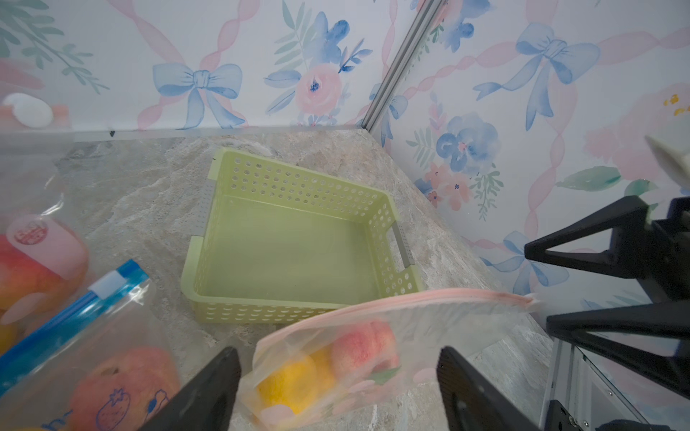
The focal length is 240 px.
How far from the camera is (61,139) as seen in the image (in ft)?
1.072

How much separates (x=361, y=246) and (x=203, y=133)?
350 millimetres

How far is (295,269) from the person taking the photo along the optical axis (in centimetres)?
36.6

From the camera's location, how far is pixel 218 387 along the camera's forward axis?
3.08 inches

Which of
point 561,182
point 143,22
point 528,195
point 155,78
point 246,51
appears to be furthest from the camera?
point 528,195

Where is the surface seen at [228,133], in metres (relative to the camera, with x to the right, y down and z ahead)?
(-0.218, -0.157, 0.473)

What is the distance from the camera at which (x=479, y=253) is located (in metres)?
0.655

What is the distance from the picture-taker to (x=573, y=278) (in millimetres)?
530

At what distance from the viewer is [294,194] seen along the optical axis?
16.28 inches

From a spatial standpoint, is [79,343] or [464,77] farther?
[464,77]

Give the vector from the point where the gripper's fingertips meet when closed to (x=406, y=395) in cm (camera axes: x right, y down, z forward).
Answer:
(9.0, 17.3, 23.0)

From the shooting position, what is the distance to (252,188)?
389 millimetres

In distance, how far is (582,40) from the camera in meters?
0.445

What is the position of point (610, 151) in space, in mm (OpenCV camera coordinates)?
(505, -119, 450)

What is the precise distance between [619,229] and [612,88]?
0.428 m

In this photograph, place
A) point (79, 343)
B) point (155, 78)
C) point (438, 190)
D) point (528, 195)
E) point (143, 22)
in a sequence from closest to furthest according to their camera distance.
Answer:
point (79, 343)
point (143, 22)
point (155, 78)
point (528, 195)
point (438, 190)

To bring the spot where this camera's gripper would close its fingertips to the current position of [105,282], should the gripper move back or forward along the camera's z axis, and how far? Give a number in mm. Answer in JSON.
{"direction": "forward", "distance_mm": 44}

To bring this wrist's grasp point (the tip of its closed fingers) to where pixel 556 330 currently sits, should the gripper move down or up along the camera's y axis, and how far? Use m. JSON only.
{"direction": "down", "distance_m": 0.020}

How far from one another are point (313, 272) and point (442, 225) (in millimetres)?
386

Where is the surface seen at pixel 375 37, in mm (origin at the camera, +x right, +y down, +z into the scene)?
(84, -403, 572)

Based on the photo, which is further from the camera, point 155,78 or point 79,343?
point 155,78

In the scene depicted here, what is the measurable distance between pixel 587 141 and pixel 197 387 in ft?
2.237

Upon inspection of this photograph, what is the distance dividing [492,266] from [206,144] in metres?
0.717

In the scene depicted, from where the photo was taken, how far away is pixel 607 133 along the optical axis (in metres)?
0.448

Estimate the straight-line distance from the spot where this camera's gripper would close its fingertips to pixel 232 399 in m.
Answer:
0.042

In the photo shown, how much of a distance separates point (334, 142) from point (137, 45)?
39.4 centimetres

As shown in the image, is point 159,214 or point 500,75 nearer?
point 159,214
